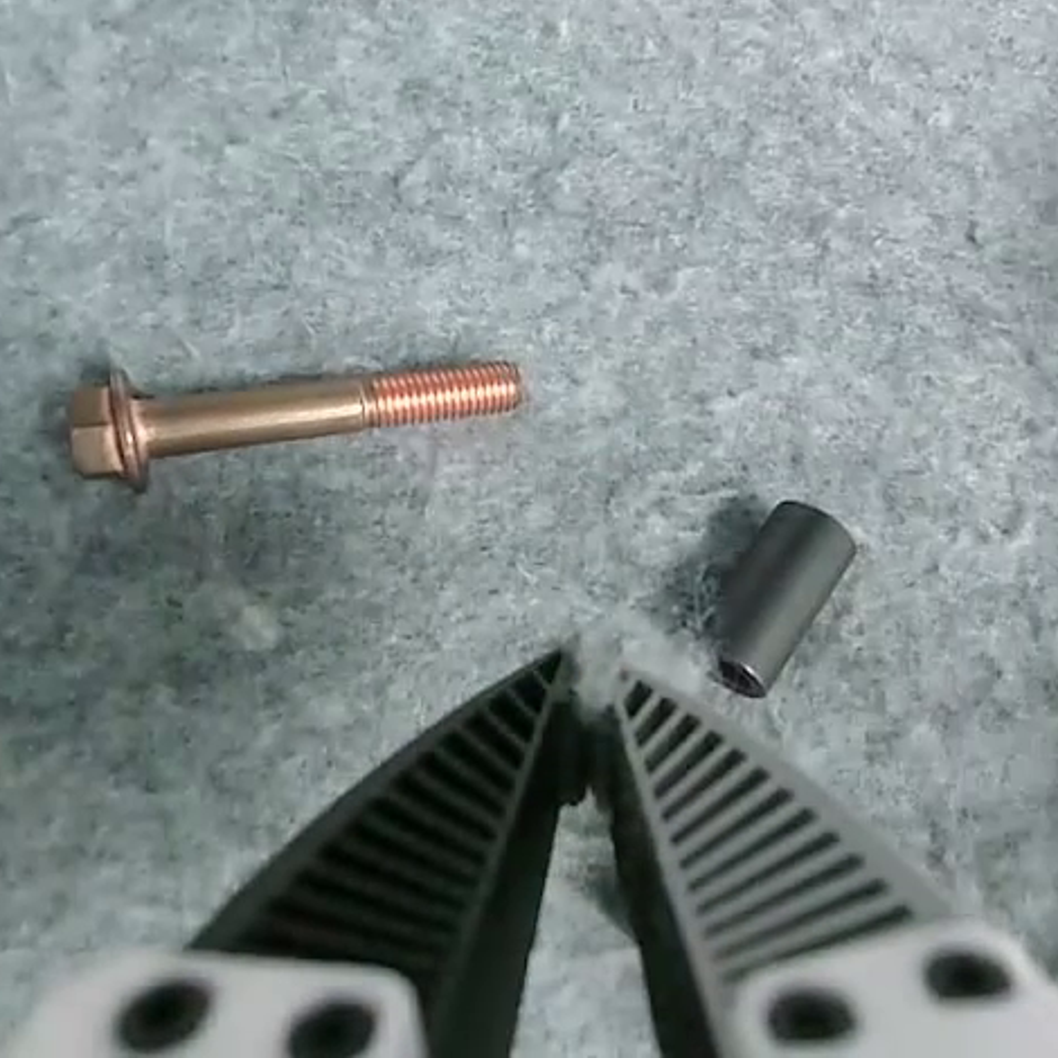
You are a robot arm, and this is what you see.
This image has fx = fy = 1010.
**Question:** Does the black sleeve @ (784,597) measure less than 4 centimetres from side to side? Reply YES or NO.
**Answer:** YES

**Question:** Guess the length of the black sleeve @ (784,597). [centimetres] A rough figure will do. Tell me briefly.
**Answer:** It's about 4 centimetres long.

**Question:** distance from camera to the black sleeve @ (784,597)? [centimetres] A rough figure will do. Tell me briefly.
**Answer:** Roughly 18 centimetres.

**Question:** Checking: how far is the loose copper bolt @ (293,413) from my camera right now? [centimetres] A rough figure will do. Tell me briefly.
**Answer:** Looks like 17 centimetres.

